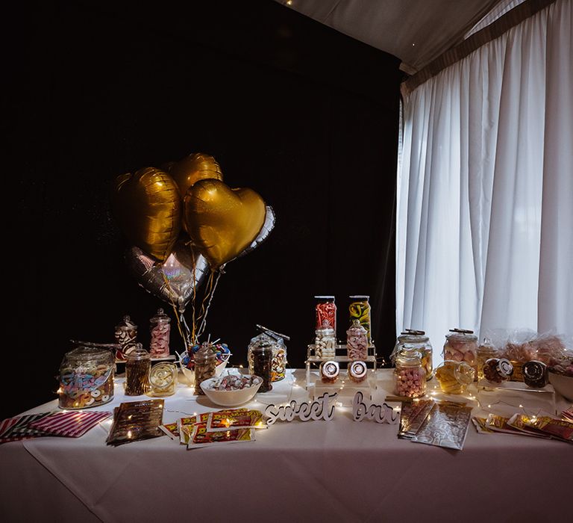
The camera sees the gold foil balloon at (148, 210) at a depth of 1.8 m.
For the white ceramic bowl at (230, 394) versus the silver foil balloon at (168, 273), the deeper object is the silver foil balloon.
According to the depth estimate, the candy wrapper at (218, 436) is 1.5 m from the camera.
